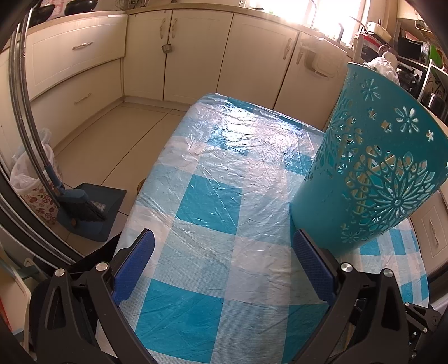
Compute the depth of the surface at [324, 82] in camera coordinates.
29 inches

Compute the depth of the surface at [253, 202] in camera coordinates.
7 inches

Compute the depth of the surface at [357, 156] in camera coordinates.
3 inches

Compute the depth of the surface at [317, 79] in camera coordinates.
29 inches

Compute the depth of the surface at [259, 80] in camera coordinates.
34 inches

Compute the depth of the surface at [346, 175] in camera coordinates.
4 inches

